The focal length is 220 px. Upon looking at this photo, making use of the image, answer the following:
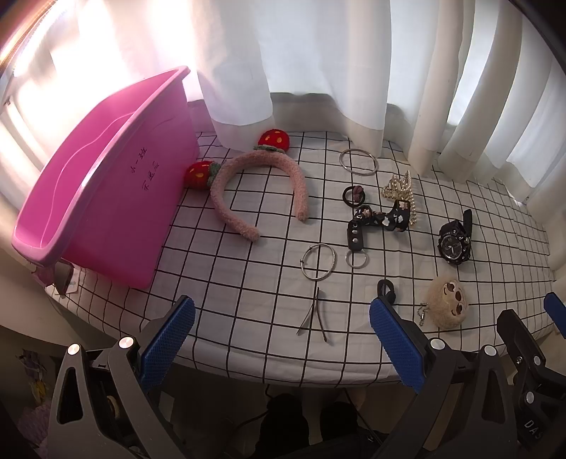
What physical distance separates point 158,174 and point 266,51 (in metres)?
0.276

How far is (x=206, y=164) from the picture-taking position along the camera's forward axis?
0.332 metres

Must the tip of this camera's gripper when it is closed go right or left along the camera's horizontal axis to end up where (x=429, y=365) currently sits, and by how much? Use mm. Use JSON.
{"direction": "right", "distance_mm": 54}

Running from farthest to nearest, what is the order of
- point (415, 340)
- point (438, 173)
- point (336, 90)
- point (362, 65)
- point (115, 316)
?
1. point (438, 173)
2. point (336, 90)
3. point (115, 316)
4. point (362, 65)
5. point (415, 340)

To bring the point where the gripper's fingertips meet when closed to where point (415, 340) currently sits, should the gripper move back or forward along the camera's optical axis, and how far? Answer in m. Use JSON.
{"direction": "back", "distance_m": 0.063}

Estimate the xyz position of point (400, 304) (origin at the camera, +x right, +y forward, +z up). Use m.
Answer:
(0.156, 0.249, -0.091)

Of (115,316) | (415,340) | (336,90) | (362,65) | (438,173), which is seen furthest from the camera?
(438,173)

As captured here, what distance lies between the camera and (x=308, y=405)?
2.447 ft

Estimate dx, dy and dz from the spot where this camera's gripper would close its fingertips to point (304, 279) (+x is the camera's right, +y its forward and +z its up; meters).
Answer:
(0.027, 0.145, -0.022)

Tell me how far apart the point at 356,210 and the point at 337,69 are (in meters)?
0.237

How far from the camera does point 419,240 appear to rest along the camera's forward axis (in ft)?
0.950

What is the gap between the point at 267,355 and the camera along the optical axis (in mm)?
233

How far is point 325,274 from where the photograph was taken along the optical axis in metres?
0.275

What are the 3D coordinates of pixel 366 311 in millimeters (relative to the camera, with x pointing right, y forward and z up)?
(106, 250, -97)

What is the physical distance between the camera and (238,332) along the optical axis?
0.811ft

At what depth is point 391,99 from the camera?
31.8 centimetres

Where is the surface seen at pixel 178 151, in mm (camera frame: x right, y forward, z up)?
(-170, 303, 137)

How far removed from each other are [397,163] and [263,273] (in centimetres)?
32.5

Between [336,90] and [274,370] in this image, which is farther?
[336,90]

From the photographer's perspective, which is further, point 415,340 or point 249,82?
point 249,82

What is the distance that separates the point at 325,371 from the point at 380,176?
322 millimetres

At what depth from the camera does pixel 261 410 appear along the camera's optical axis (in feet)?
2.418

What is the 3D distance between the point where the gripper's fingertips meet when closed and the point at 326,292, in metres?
0.151

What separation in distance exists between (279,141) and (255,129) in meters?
0.048

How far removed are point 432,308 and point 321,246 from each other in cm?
17.8

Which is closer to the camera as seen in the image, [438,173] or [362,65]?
[362,65]

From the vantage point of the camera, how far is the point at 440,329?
22.5 centimetres
